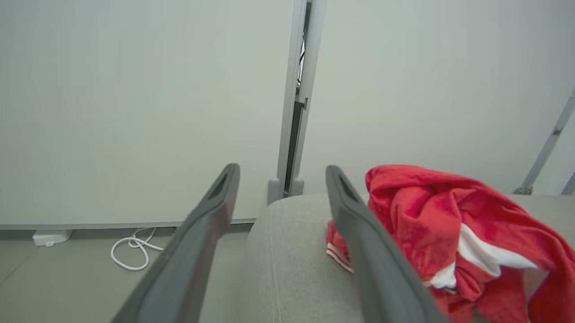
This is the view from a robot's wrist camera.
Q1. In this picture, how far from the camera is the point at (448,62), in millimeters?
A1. 641 mm

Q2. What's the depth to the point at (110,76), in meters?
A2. 0.504 m

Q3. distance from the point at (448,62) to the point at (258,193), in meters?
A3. 0.711 m

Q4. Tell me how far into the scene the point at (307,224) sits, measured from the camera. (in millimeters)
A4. 350 mm

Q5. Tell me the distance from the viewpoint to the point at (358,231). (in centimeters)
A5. 7.4 cm

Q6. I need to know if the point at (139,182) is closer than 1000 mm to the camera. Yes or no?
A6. yes

